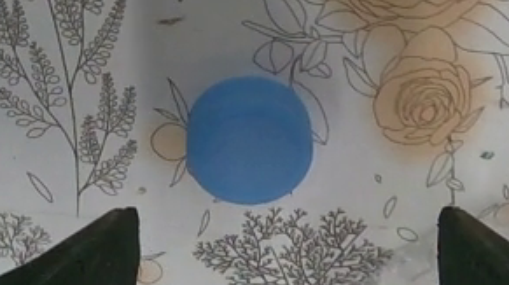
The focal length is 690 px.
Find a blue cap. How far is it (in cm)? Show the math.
Location: (247, 125)
Opposite edges: (250, 77), (250, 203)
Size in the image = 203 − 77 = 126 px
Physical size ≈ 3.2 cm
Distance from the camera = focal length × physical size ÷ size in the image = 690 × 3.2 ÷ 126 = 17.5 cm
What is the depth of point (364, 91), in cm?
17.7
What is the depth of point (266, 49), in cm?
16.9
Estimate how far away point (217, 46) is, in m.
0.167
